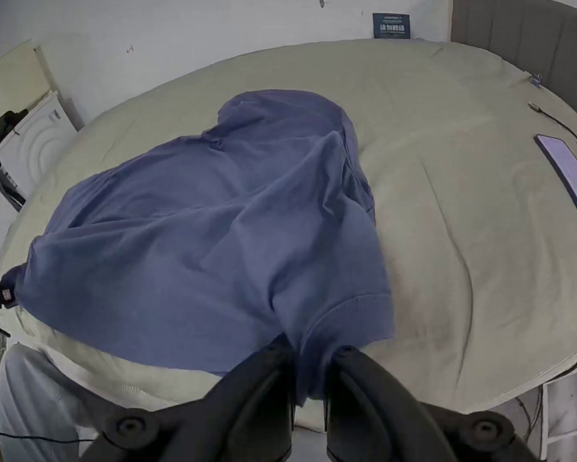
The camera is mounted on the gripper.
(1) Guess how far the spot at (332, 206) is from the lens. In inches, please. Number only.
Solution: 7.2
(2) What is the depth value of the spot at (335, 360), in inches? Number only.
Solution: 3.2
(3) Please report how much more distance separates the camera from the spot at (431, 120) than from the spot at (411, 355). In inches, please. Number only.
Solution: 5.2
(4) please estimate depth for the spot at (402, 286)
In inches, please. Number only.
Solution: 6.1
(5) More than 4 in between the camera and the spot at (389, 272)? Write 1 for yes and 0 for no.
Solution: 1
